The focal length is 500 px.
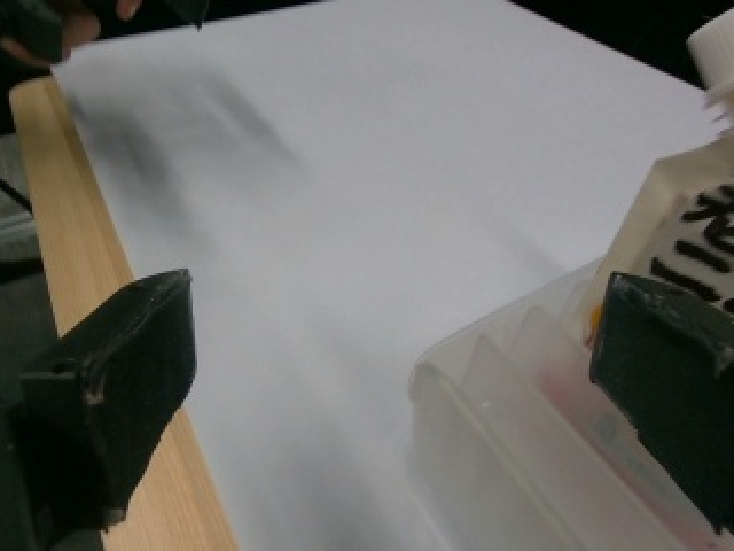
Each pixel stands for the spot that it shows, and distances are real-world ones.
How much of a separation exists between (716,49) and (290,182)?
10.37 inches

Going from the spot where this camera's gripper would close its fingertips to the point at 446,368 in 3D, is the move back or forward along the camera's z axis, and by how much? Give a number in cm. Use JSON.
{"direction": "forward", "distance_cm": 7.8}

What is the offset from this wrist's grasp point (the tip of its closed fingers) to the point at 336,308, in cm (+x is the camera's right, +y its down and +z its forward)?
(-2.1, 1.2, 15.8)

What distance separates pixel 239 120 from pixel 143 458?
1.210 ft

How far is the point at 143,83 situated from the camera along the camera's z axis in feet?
1.44

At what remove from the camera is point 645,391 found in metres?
0.08

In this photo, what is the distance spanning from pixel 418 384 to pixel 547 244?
186 mm

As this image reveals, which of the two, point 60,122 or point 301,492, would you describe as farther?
point 60,122

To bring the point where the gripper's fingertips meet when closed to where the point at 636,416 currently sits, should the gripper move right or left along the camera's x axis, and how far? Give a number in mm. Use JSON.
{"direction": "right", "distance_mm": 42}

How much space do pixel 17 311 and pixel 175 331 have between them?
32.7 centimetres

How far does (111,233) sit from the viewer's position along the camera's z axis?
0.33 meters

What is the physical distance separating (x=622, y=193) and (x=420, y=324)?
188 millimetres

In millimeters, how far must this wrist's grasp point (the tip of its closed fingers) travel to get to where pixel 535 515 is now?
67

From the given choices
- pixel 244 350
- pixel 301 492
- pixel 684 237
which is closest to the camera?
pixel 684 237

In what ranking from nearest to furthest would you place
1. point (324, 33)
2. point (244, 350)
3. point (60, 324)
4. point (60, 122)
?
point (244, 350)
point (60, 324)
point (60, 122)
point (324, 33)

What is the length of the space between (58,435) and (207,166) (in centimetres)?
32.3

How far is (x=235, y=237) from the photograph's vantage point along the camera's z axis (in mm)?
307

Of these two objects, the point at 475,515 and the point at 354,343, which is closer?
the point at 475,515

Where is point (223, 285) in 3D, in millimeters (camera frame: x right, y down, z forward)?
(-82, 6, 280)

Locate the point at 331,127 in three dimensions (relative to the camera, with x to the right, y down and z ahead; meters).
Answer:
(-0.029, -0.118, 0.398)

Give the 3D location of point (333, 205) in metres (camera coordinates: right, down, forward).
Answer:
(-0.023, -0.046, 0.331)

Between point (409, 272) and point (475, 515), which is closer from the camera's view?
point (475, 515)

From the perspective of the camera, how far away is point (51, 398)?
59mm

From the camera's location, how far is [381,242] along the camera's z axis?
30.8 centimetres

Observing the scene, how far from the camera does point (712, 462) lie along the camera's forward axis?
2.78 inches

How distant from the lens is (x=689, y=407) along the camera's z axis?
75 mm

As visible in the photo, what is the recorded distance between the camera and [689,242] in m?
0.14
